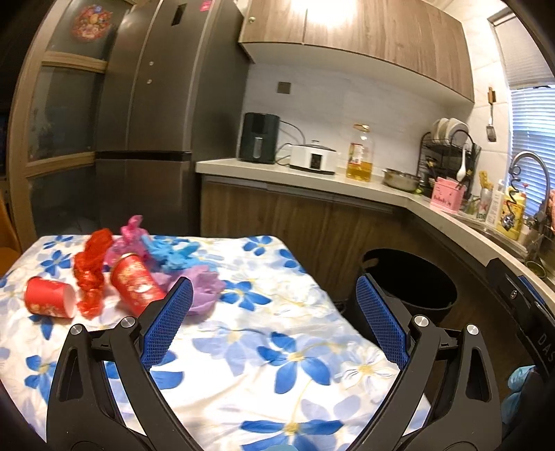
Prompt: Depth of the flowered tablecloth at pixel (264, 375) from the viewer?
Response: The flowered tablecloth at pixel (264, 375) sits about 20.4 cm away.

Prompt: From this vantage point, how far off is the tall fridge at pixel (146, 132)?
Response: It's about 76.7 cm away.

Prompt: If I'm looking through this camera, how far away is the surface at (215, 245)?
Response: About 52.2 cm from the camera.

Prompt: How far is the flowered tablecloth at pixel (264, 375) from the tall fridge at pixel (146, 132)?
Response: Around 99.3 cm, point to point.

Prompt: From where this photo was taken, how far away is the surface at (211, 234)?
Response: It's 102.6 cm away.

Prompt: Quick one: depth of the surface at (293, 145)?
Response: 111.2 cm.

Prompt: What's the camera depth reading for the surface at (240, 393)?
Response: It's roughly 17.4 cm from the lens.

